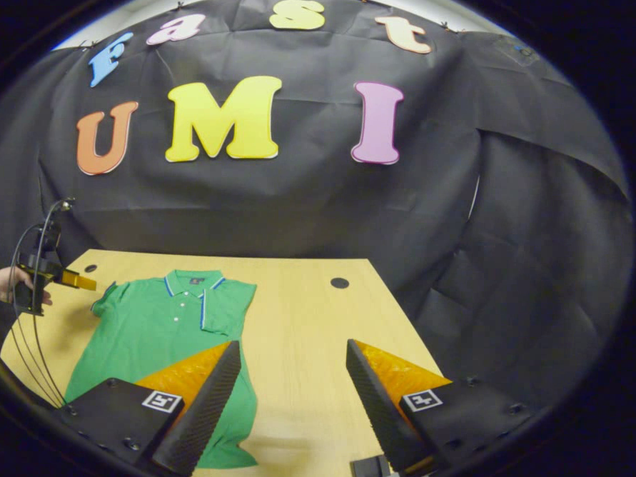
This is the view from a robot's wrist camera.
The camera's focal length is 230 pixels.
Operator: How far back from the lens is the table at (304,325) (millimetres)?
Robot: 472 mm.
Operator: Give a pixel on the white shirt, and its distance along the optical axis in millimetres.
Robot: No white shirt in view.
